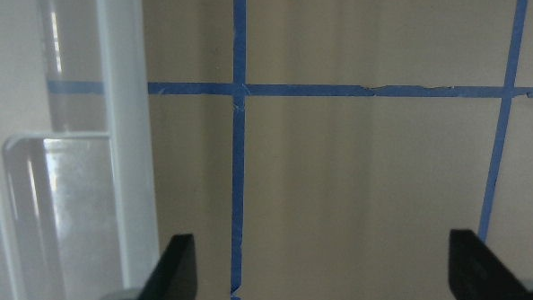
forward gap from the fingertips along the tool axis to the blue tape grid at 238,90 - 7.5 inches
gripper line to the blue tape grid at 238,90, vertical (wrist cam) - 1.5 inches up
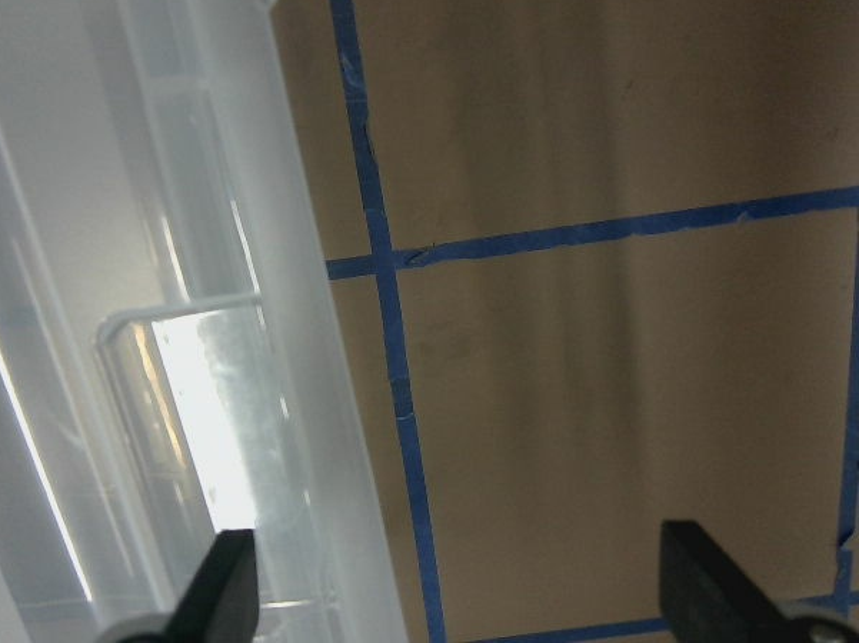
forward gap from the fingertips along the tool axis to the blue tape grid at 380,265 - 6.9 inches
gripper line to the blue tape grid at 380,265, vertical (wrist cam) - 2.2 inches up
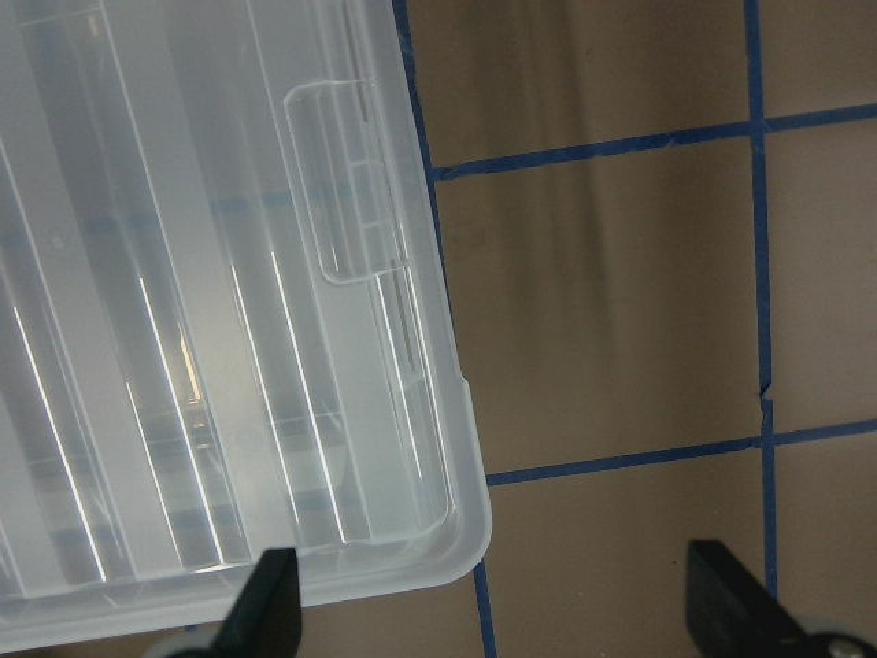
forward gap from the fingertips along the tool axis to the blue tape grid at 757,126 - 12.3 inches
gripper line to the blue tape grid at 757,126, vertical (wrist cam) - 6.6 inches up
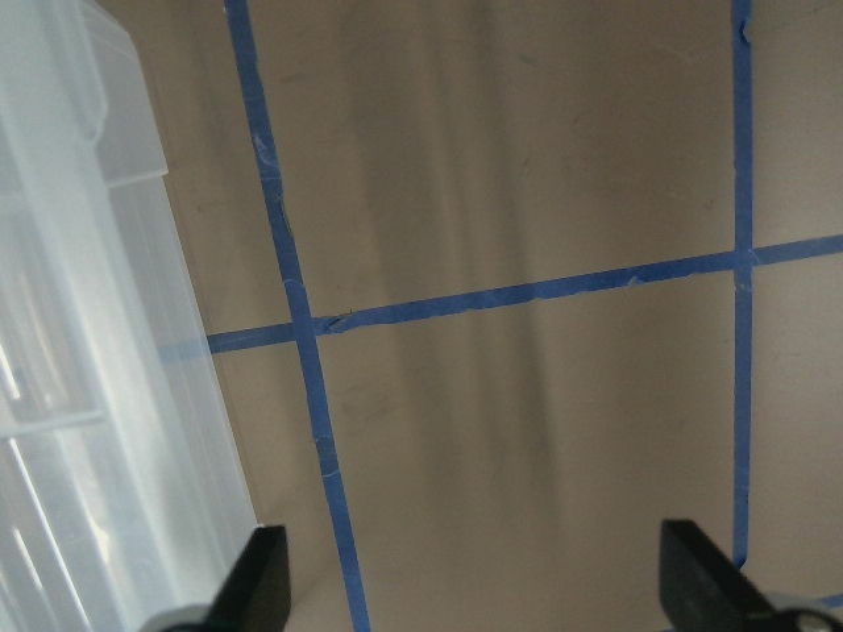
forward gap from the fingertips along the tool axis to the blue tape grid at 303,325 - 6.3 inches
gripper line to the blue tape grid at 303,325, vertical (wrist cam) - 1.4 inches up
